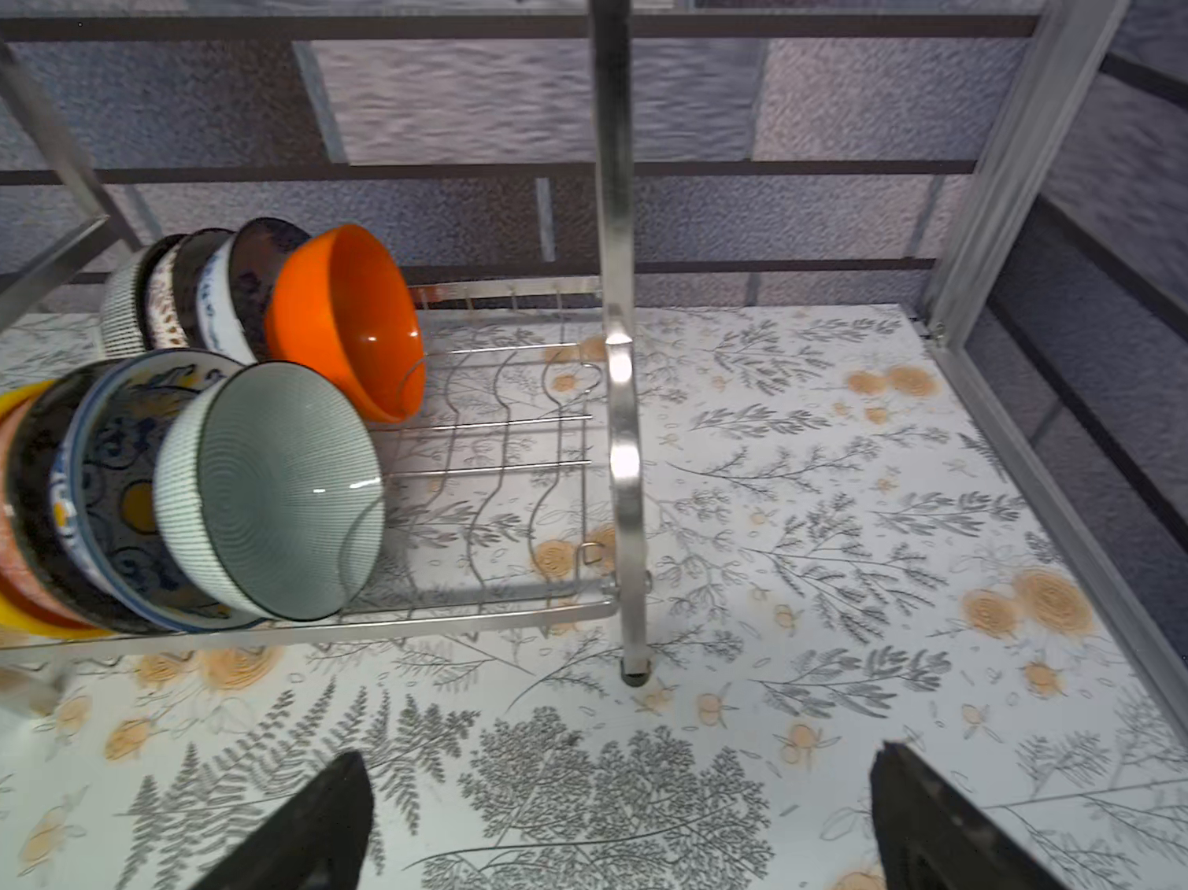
Prompt: Need depth of the orange bowl at (x=380, y=359) from the camera. Measure in centimetres. A rough figure will do.
Response: 36

Prompt: How wide does the hand have to open to take the orange bowl at (x=380, y=359), in centimetres? A rough figure will do.
Response: 11

